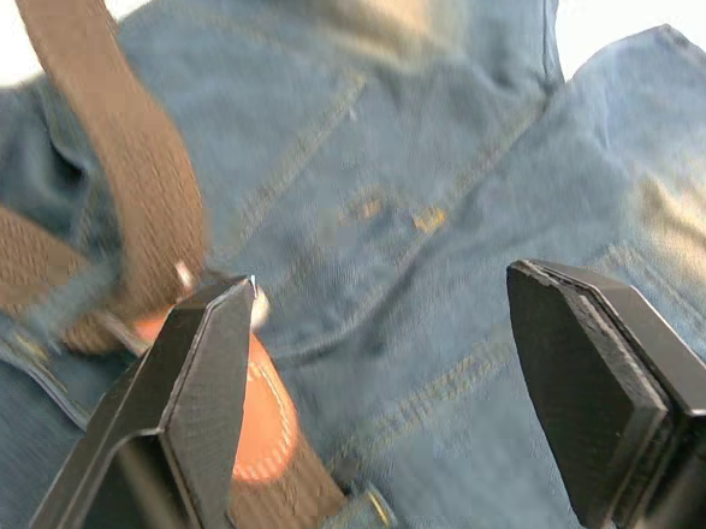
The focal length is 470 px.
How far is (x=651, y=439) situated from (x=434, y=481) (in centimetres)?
13.2

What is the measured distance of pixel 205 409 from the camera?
7.2 cm

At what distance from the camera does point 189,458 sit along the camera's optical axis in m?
0.065

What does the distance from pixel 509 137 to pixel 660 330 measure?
0.235m

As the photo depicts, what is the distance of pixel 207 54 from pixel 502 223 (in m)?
0.200

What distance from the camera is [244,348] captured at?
0.329ft

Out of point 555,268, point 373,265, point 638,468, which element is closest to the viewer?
point 638,468

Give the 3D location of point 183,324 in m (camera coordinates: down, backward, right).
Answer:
(0.010, -0.077, -0.028)

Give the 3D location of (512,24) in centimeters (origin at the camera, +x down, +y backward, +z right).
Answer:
(-18.2, -35.3, 12.1)

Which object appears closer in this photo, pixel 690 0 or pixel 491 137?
pixel 491 137

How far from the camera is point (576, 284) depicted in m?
0.079

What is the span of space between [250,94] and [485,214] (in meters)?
0.149

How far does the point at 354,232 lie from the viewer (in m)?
0.230

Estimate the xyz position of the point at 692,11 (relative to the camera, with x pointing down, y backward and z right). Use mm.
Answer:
(-234, -428, 314)

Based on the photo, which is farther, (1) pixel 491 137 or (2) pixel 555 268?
(1) pixel 491 137

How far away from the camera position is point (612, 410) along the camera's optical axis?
0.209 ft

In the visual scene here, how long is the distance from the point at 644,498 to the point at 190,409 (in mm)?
65

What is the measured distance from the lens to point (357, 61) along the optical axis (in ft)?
0.983

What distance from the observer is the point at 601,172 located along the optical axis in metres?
0.272

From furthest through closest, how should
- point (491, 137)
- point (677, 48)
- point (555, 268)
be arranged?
point (677, 48), point (491, 137), point (555, 268)

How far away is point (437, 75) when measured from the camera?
30.3 cm

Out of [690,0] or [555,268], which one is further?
[690,0]

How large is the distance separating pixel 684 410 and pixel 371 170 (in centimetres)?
21.1
